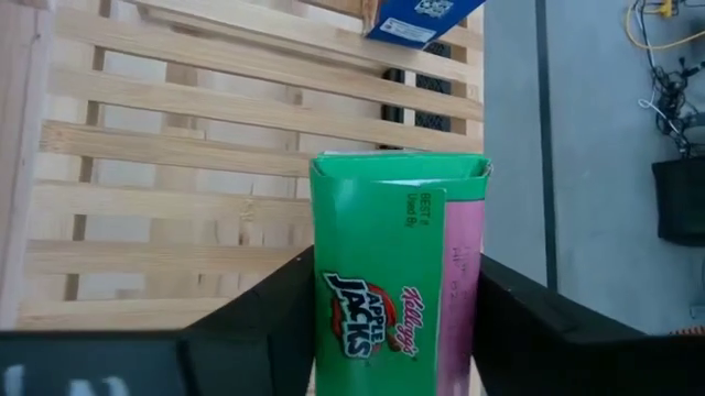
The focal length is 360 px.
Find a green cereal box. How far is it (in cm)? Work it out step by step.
Pixel: (392, 287)
Endpoints: (315, 273), (478, 273)
Size in pixels = 478 - 315 = 163 px
Actual size ≈ 3.8 cm
Distance from the camera = focal length * actual size / size in pixels = 360 * 3.8 / 163 = 8.4 cm
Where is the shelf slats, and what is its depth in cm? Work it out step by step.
Pixel: (165, 149)
Endpoints: (175, 165), (178, 138)
Size in pixels = sqrt((178 - 175)^2 + (165 - 138)^2) = 27 px
Actual size ≈ 1.4 cm
Distance from the camera = focal length * actual size / size in pixels = 360 * 1.4 / 27 = 18.7 cm
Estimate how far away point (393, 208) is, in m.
0.075
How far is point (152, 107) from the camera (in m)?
0.175
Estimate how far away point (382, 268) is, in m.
0.078
